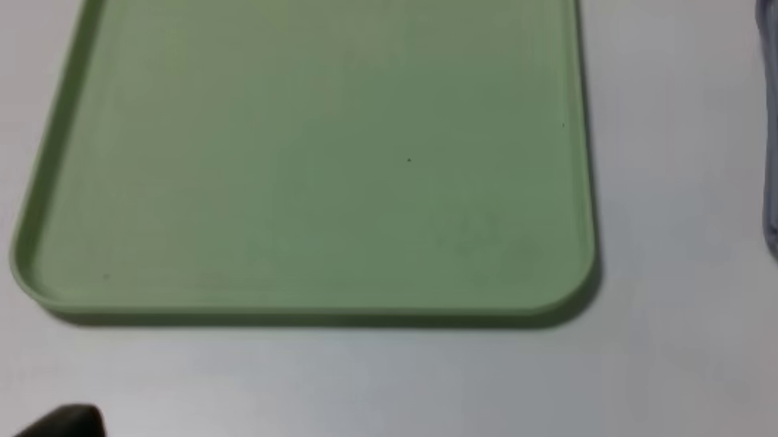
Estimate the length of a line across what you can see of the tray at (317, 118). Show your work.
True size ≈ 26.5 cm
Edge pixels: (54, 105), (582, 105)
Size in the image = 582 - 54 = 528 px
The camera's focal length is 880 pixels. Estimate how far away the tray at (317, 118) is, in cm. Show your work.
Distance from the camera = focal length * true size / size in the image = 880 * 26.5 / 528 = 44.2 cm
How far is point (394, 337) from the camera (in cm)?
38.6
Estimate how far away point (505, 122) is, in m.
0.443
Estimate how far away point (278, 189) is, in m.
0.426
